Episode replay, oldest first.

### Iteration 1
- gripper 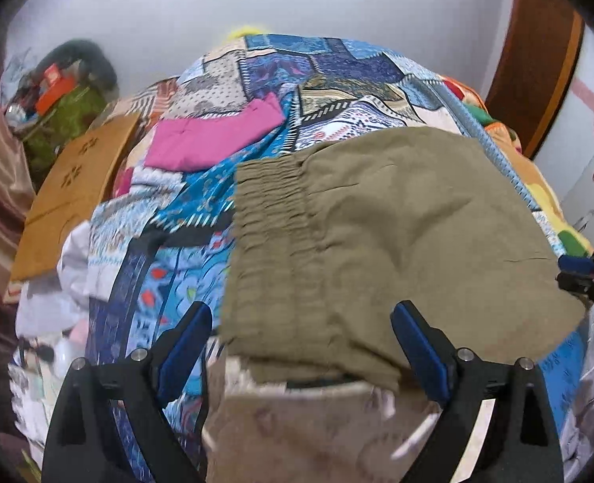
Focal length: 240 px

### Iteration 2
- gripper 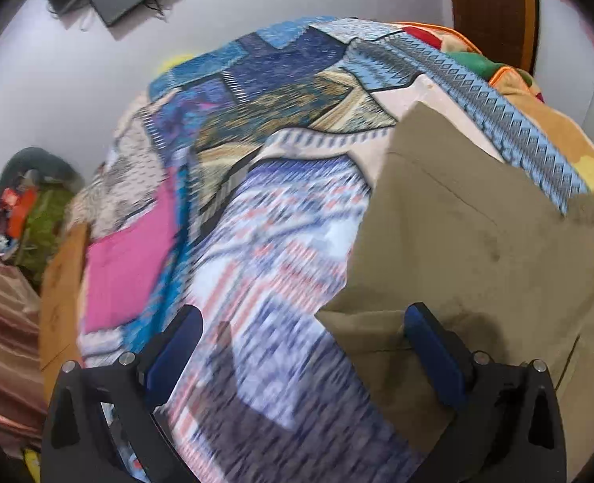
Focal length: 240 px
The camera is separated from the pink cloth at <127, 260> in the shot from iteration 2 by 28.1 centimeters.
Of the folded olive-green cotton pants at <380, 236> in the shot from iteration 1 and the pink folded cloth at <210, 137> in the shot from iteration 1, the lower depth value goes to the folded olive-green cotton pants.
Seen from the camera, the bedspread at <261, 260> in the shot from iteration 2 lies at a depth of 13.2 centimeters.
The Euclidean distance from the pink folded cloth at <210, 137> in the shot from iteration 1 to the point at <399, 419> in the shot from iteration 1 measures 43.4 centimeters.
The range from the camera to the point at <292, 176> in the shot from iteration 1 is 18.6 centimeters.
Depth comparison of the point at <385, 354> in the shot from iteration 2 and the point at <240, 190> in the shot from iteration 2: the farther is the point at <240, 190> in the shot from iteration 2.
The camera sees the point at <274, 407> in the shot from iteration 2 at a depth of 9.4 centimeters.
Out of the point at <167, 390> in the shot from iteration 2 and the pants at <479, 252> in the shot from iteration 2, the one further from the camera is the pants at <479, 252> in the shot from iteration 2.
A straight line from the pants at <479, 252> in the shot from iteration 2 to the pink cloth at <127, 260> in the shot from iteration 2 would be 38.6 centimeters long.
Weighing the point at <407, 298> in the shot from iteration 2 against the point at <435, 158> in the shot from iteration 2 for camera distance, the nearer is the point at <407, 298> in the shot from iteration 2.
